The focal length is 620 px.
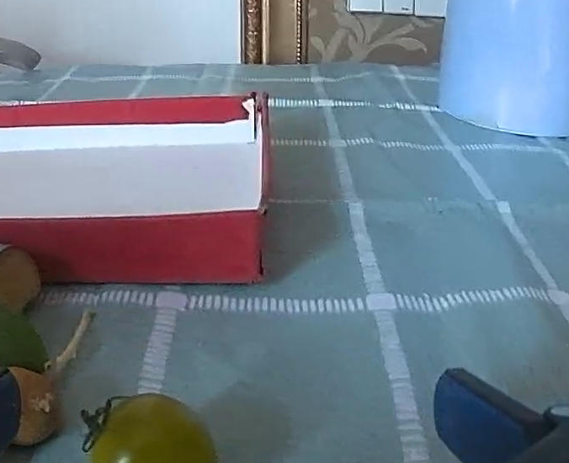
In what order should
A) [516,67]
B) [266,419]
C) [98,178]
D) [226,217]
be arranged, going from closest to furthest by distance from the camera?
[266,419], [226,217], [98,178], [516,67]

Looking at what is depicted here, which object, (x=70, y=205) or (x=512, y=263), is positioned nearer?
(x=512, y=263)

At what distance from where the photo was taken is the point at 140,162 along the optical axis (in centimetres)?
40.2

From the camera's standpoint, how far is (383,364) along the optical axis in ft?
0.767

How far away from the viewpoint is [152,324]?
25.3cm

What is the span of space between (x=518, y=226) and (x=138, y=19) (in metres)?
0.665

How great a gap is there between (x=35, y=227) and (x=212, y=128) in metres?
0.199

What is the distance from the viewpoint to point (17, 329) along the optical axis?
204mm

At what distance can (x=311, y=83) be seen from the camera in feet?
2.049

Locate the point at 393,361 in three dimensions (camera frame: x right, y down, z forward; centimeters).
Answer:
(4.2, 5.0, 23.5)

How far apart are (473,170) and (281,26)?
16.45 inches

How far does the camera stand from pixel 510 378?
226 mm

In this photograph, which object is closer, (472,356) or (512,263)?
(472,356)

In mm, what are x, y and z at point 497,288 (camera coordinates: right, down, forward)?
(100, 27, 283)

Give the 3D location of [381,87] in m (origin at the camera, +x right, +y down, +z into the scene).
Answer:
(0.097, -0.140, 0.602)

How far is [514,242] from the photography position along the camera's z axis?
1.063 ft

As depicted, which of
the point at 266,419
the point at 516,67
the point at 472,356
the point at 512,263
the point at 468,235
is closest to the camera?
the point at 266,419

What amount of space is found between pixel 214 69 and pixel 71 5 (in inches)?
11.44

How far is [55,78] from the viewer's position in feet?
2.092

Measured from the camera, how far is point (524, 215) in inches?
13.99

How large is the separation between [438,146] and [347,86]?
18.1 cm

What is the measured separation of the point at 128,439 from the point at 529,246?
0.244 m

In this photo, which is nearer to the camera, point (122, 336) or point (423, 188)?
point (122, 336)
